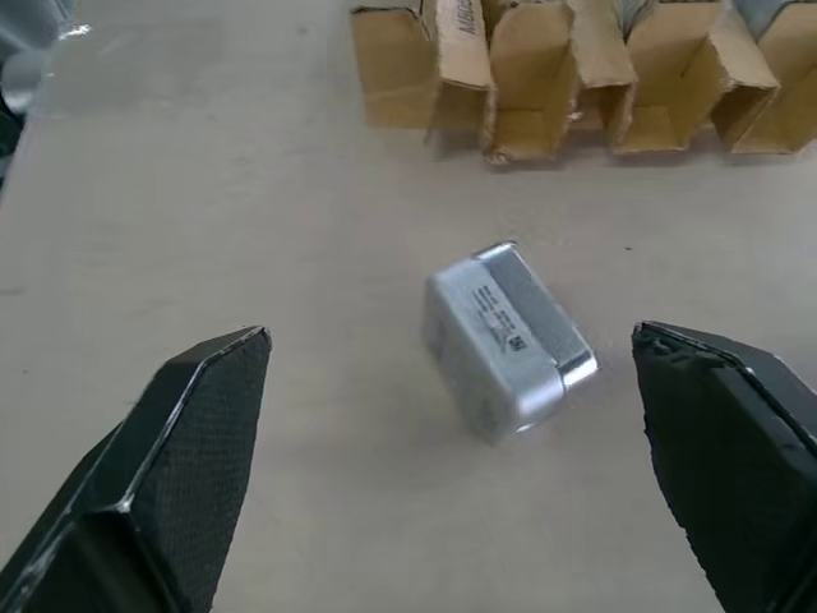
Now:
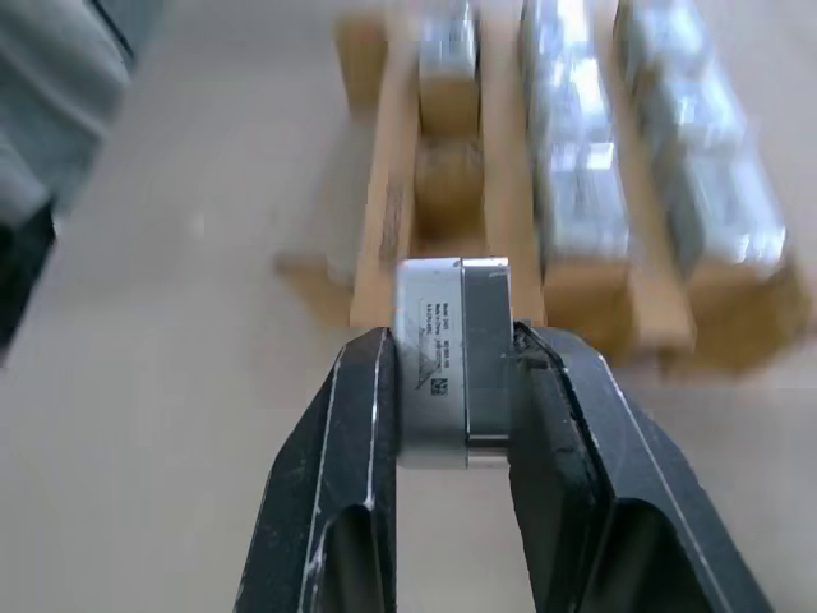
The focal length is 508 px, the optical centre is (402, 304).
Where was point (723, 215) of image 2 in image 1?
out of view
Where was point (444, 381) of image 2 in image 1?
moved
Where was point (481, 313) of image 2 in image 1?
moved
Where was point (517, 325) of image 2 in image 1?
on the gripper
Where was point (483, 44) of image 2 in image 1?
out of view
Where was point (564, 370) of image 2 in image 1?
on the gripper
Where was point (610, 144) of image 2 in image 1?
out of view
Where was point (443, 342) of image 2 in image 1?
moved
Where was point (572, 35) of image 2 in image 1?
out of view
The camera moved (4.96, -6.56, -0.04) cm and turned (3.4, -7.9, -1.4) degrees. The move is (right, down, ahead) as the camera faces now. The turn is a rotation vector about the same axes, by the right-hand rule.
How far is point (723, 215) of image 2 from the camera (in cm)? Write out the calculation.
Match in image 1: out of view, so can't triangulate
Depth by eye ≈ 14.8 cm
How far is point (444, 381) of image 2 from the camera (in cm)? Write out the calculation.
Match in image 1: it moved, so can't triangulate
Depth by eye ≈ 8.8 cm
